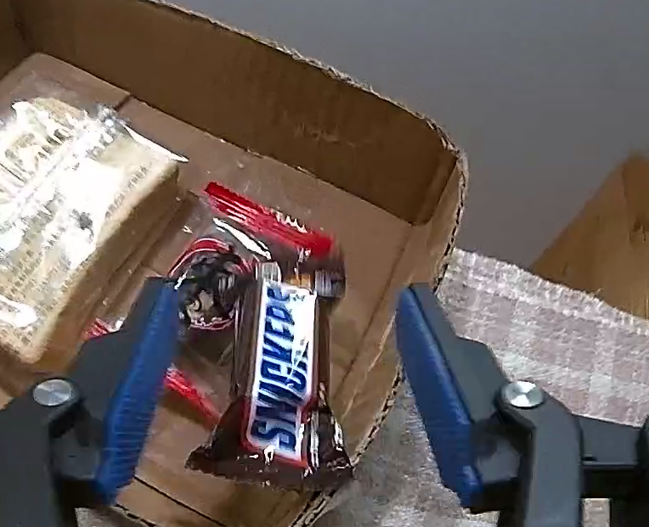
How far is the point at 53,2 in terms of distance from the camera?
0.738ft

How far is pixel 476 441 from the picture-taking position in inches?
3.06

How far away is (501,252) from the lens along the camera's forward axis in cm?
92.5

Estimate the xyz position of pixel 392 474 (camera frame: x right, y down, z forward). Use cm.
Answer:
(2.8, 8.5, 19.5)

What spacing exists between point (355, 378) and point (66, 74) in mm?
221

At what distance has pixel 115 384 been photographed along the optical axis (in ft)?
0.271

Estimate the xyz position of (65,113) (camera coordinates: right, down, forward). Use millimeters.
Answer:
(-109, -60, 195)

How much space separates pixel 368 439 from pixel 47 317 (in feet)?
0.379

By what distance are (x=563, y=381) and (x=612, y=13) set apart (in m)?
0.487

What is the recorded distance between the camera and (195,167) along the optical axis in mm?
240

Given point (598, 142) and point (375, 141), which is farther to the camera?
point (598, 142)

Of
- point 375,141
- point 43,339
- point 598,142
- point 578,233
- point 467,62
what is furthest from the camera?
point 578,233

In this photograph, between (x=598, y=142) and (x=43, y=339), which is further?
(x=598, y=142)

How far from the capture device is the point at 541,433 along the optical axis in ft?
0.241

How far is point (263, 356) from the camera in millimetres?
154

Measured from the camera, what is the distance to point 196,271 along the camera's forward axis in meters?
0.183

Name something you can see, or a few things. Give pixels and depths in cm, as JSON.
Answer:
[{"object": "open cardboard box", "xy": [246, 64], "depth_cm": 21.2}, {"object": "wrapped cracker block", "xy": [42, 218], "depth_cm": 17.9}, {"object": "wooden stool", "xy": [637, 250], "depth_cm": 59.3}]

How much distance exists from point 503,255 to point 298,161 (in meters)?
0.771
